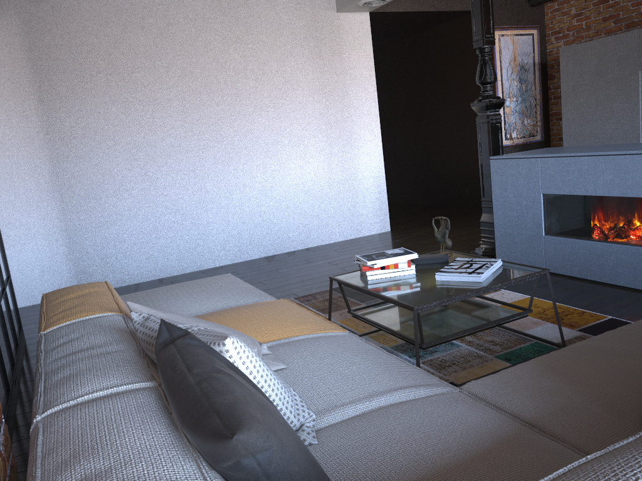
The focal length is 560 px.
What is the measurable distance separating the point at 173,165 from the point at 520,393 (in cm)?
442

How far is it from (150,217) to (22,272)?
1.18 metres

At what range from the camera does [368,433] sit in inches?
51.9

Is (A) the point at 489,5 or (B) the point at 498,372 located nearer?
(B) the point at 498,372

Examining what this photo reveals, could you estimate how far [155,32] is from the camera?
5096mm

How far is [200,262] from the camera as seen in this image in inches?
217

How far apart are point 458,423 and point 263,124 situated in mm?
4697

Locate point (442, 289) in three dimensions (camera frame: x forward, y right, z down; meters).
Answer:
(2.44, 0.54, 0.20)

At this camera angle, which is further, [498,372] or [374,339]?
[374,339]

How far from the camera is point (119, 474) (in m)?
0.84

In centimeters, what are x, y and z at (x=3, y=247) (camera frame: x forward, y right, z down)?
(386, -220, 2)

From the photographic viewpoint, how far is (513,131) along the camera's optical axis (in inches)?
277

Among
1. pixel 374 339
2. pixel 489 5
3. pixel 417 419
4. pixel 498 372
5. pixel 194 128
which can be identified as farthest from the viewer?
pixel 194 128

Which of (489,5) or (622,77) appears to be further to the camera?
(622,77)

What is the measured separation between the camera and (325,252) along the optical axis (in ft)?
18.6

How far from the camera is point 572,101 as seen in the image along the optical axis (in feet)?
20.2

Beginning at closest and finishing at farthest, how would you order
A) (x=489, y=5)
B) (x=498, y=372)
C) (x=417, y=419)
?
(x=417, y=419), (x=498, y=372), (x=489, y=5)

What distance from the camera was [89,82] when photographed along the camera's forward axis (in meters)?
4.90

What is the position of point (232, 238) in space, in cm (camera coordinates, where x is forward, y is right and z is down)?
(563, -90, -6)

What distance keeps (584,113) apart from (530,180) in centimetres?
273

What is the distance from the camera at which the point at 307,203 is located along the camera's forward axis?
5.95 meters

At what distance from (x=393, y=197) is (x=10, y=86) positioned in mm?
5815

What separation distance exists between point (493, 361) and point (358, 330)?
867 millimetres
